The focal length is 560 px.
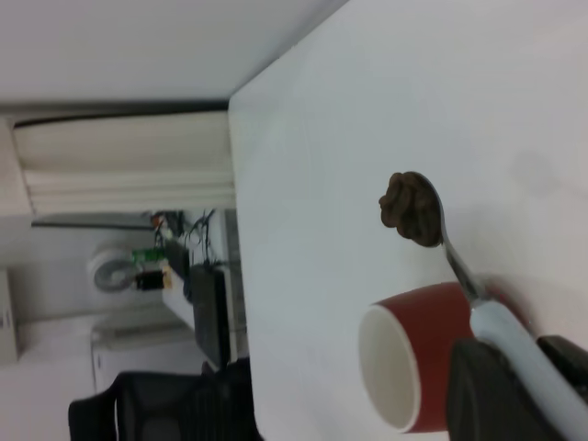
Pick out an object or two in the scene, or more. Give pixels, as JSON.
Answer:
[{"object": "blue spoon", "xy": [501, 332]}]

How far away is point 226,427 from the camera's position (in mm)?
2323

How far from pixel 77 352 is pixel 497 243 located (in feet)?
9.626

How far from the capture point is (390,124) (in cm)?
47.2

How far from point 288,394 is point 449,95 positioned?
0.541 metres

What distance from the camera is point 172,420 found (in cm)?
229.4

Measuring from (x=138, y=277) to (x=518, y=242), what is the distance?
7.395 feet

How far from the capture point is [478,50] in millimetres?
367

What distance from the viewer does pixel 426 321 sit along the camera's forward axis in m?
0.328

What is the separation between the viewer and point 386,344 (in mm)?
354

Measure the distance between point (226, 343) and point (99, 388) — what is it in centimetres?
178.4

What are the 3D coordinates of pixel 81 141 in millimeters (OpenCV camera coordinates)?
(-326, -132, 883)

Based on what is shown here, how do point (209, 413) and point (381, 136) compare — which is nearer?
point (381, 136)

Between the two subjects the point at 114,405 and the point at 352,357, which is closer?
the point at 352,357

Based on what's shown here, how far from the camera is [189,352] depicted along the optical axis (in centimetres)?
300.5

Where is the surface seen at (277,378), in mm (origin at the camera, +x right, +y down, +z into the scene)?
(-18, 234, 856)

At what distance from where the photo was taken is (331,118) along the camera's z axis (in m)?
0.576

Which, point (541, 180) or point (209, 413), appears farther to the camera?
point (209, 413)
